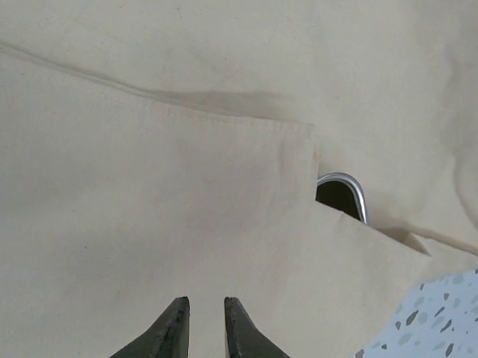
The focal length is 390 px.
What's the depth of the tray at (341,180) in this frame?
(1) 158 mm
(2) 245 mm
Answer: 2
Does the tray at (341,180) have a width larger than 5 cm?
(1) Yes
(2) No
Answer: 2
